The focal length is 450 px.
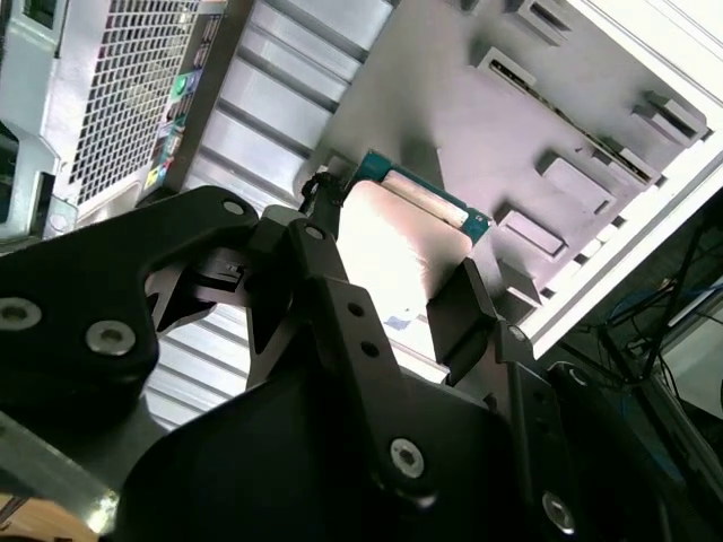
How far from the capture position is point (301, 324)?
9.0cm

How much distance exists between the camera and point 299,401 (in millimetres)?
73

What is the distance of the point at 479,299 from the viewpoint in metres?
0.132

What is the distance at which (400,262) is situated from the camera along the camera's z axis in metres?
0.146

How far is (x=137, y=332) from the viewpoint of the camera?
66mm

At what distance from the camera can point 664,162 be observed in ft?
1.030

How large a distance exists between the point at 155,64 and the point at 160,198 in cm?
12.4

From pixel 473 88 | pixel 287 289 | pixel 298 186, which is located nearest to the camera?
pixel 287 289

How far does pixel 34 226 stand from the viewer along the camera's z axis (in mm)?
208

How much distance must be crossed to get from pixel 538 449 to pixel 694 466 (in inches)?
43.17

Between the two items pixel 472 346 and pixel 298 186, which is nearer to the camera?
pixel 472 346

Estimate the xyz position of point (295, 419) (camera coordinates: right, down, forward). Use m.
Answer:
(-0.010, 0.024, 0.070)

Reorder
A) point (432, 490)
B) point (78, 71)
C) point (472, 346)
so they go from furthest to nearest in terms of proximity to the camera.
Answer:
point (78, 71) > point (472, 346) > point (432, 490)

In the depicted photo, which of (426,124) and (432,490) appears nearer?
(432,490)

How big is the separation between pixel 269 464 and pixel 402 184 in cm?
9.8

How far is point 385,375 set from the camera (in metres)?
0.075

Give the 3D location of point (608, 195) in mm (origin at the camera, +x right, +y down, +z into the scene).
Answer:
(177, -51, 317)

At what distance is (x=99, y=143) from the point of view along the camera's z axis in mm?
218

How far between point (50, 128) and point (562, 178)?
0.298 metres

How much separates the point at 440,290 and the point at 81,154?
173 millimetres

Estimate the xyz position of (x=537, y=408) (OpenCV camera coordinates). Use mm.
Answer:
(35, 28, 88)

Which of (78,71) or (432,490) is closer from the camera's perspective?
(432,490)

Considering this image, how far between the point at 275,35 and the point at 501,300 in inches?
10.49
